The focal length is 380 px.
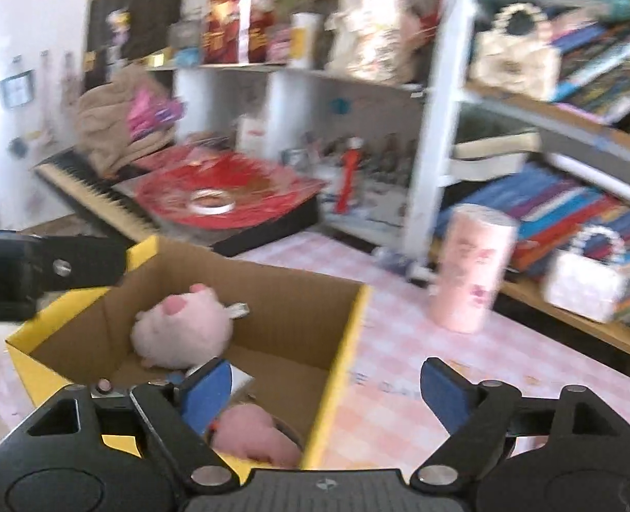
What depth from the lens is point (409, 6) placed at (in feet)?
1.800

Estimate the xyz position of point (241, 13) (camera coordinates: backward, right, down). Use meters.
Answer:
(-0.755, -0.172, -0.563)

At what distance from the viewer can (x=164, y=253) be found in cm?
40.5

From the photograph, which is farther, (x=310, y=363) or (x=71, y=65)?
(x=71, y=65)

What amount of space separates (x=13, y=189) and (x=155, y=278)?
7.685 ft

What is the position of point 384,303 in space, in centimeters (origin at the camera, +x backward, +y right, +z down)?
(-55.6, 10.1, 6.9)

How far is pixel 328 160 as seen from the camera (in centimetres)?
89.5

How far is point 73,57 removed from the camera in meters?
1.873

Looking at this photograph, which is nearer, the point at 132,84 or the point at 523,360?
the point at 523,360

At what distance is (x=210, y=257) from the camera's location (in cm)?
39.2

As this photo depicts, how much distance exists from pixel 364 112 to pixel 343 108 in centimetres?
6.6

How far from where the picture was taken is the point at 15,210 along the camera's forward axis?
1952mm

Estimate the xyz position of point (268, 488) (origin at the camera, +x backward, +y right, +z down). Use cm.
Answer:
(-5.2, -0.7, 3.6)

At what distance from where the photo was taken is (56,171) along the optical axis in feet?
3.122

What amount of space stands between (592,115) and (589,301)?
290 millimetres

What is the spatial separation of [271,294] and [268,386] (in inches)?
3.81

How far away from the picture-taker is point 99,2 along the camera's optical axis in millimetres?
1698

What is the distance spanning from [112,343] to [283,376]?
0.187m

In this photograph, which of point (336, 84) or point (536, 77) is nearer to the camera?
point (536, 77)

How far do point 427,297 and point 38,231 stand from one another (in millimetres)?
2581

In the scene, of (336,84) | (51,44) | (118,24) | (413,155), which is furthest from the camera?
(51,44)

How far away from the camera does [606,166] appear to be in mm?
508

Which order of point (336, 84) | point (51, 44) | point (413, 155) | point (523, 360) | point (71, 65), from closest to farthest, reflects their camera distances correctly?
point (523, 360)
point (413, 155)
point (336, 84)
point (51, 44)
point (71, 65)
